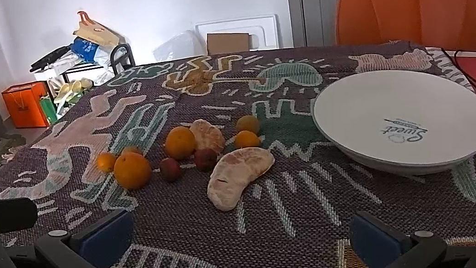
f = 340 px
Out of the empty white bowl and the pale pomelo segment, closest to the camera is the pale pomelo segment.
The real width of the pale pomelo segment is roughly 4.2 cm.
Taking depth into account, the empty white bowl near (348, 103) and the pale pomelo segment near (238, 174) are 17.2 cm apart.
